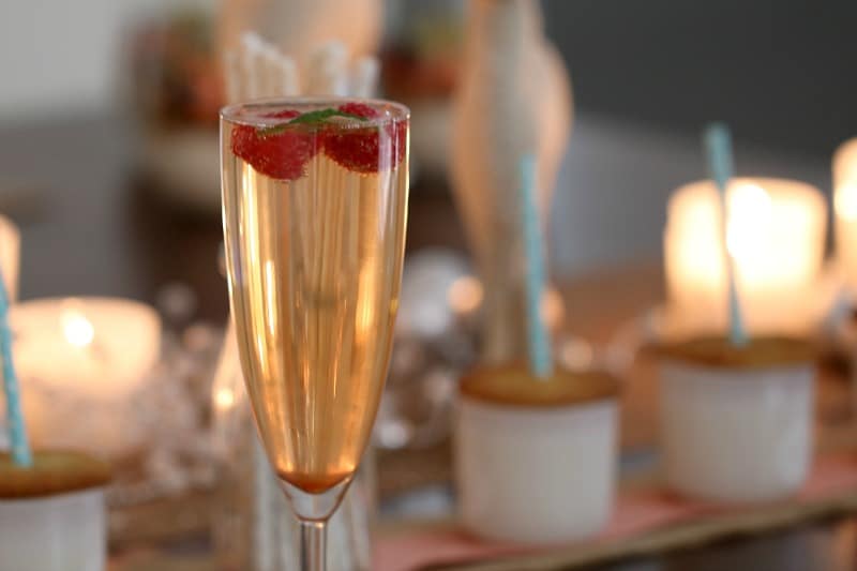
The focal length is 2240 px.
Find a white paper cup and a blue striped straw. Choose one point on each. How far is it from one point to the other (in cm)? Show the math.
White paper cup: at (536, 468), depth ≈ 105.4 cm
Blue striped straw: at (535, 271), depth ≈ 106.3 cm
Offset in the image plane ≈ 9.3 cm
Depth offset = 106.3 - 105.4 = 0.9 cm
Distance = √(offset in the image plane² + depth offset²) = √(9.3² + 0.9²) = 9.3 cm
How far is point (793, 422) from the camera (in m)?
1.116
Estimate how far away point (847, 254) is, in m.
1.385
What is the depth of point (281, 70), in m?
0.977
